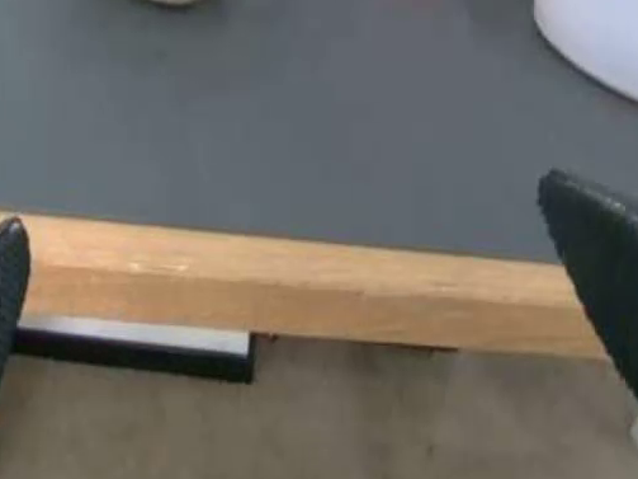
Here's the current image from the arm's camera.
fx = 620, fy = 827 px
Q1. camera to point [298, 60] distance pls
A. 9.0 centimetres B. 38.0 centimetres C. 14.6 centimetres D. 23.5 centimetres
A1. B

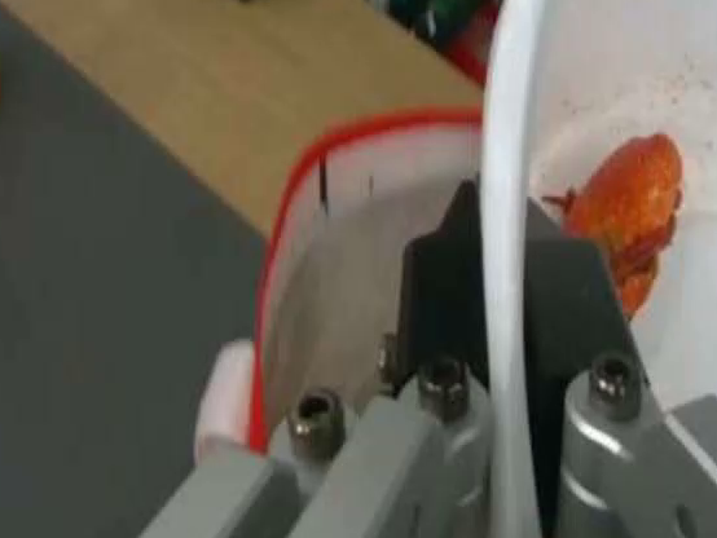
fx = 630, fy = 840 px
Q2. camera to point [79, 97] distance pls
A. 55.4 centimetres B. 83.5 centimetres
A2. A

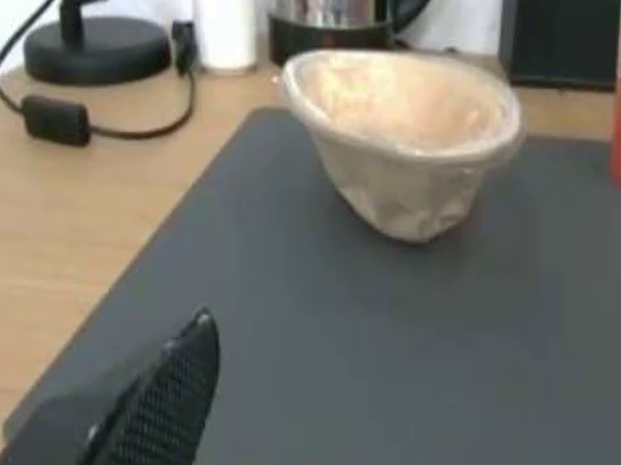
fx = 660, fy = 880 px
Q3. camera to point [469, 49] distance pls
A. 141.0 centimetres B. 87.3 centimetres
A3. B

